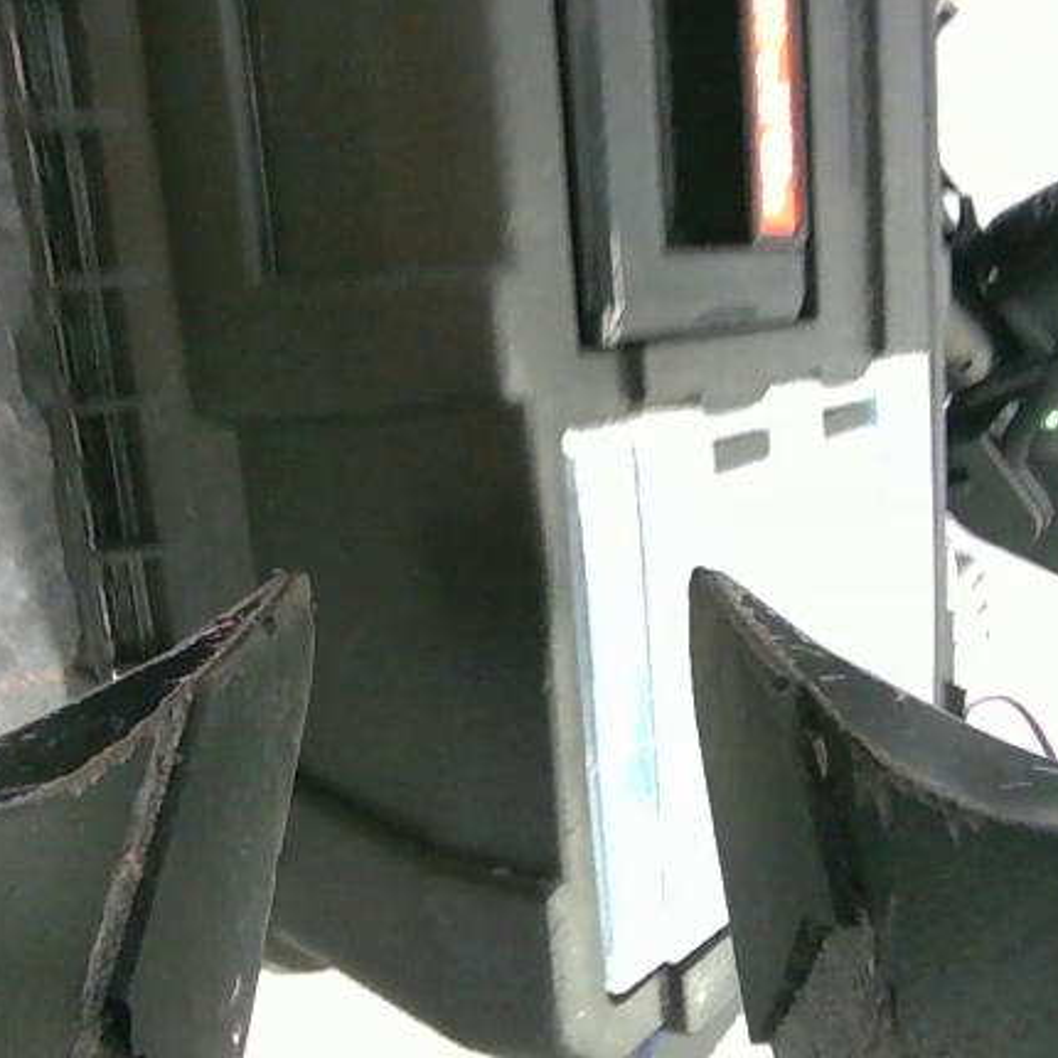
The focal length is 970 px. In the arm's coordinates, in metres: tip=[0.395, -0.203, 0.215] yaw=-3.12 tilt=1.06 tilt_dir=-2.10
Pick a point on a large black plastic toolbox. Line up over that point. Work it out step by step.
Large black plastic toolbox: at (345, 161)
Spot straight below the gripper: (401, 581)
Offset right in the image ≈ -0.011 m
Offset up in the image ≈ 0.070 m
Image right, in the arm's axes = (cos(yaw), sin(yaw)) = (cos(-3.12), sin(-3.12)) = (-1.000, -0.022)
Image up, in the arm's axes = (-sin(yaw), cos(yaw)) = (0.022, -1.000)
Move = offset right * image right + offset up * image up = -0.011 * (-1.000, -0.022) + 0.070 * (0.022, -1.000) = (0.013, -0.070) m
Target = tip + move = (0.395, -0.203) + (0.013, -0.070) = (0.408, -0.273) m
Length of the move = sqrt(0.013^2 + (-0.070)^2) = 0.071 m
Lined up before moving (within 0.02 m)? 0.071 >= 0.02, so no
